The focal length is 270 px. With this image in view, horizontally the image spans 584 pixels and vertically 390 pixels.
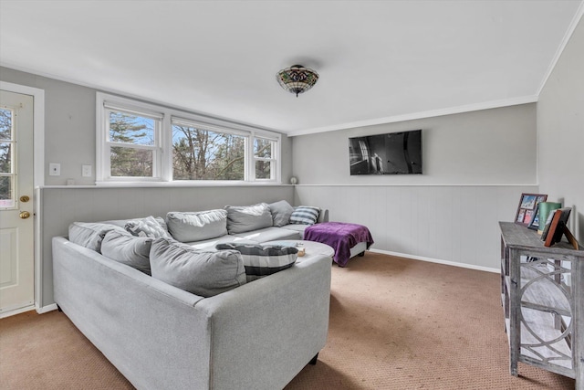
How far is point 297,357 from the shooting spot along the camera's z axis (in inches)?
57.5

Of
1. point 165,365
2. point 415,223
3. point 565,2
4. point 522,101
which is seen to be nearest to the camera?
point 165,365

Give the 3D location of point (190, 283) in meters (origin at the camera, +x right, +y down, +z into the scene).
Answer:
(-0.44, 0.39, 1.20)

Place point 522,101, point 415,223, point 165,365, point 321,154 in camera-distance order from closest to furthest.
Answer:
point 165,365, point 522,101, point 415,223, point 321,154

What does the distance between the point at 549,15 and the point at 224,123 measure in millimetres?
3684

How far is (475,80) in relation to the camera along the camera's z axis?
2.74 meters

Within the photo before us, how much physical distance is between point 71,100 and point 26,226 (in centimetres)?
126

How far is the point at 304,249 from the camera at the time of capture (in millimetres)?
2648

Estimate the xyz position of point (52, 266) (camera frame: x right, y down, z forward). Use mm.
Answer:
(-2154, 640, 2463)

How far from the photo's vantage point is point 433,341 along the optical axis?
1963 mm

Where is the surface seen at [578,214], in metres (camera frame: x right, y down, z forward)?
(1.84, 0.12, 1.76)

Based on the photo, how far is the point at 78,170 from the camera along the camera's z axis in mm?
2752

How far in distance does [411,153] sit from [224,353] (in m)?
3.87

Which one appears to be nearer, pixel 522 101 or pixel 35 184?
pixel 35 184

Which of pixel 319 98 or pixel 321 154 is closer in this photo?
pixel 319 98

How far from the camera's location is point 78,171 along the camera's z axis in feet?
9.03

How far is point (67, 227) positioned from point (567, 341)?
12.7 feet

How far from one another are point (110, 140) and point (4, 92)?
0.88 metres

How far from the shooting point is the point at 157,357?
3.99ft

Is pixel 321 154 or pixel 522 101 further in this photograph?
pixel 321 154

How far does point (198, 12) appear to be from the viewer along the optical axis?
167cm

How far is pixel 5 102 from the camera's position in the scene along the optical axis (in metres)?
2.34

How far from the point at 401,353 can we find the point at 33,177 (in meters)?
3.38
